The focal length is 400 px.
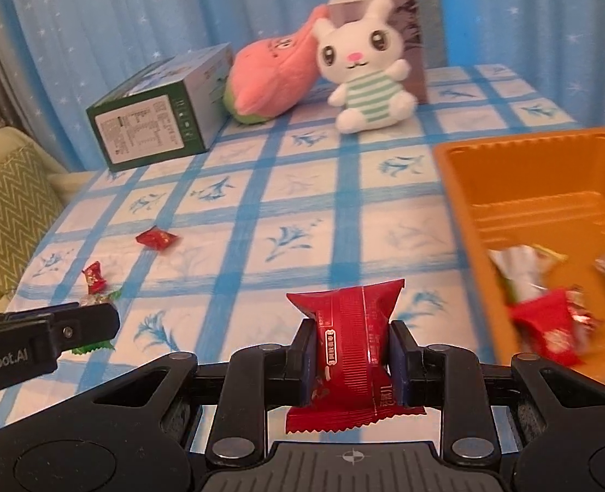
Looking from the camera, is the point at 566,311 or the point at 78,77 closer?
the point at 566,311

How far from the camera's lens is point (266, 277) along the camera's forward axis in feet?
1.284

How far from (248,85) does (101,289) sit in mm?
378

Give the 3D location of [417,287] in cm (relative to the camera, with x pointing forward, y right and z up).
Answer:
(33.8, 9.7, -3.6)

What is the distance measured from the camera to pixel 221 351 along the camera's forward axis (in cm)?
33.6

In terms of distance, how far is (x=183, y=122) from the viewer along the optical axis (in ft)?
1.993

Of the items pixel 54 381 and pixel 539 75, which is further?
pixel 539 75

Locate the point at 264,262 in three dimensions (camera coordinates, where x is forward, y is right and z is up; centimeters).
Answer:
(40.8, -3.8, -1.6)

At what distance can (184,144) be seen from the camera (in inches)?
24.89

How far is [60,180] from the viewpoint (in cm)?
125.2

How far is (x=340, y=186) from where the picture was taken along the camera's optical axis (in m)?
0.474

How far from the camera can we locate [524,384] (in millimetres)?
72

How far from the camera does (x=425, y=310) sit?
0.317 m

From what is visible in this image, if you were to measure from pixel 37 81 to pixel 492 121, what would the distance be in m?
1.444

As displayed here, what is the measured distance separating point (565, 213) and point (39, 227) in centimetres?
137.0

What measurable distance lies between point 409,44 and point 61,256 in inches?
23.31

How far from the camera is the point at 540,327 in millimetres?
231

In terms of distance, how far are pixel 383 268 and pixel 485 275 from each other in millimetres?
126

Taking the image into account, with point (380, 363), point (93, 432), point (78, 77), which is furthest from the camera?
point (78, 77)

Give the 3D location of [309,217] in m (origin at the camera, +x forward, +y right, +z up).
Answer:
(0.445, 0.008, 0.030)

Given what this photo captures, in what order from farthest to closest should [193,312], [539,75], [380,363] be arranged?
1. [539,75]
2. [193,312]
3. [380,363]

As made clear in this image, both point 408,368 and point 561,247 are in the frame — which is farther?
point 561,247

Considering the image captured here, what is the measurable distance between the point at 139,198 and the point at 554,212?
21.40 inches
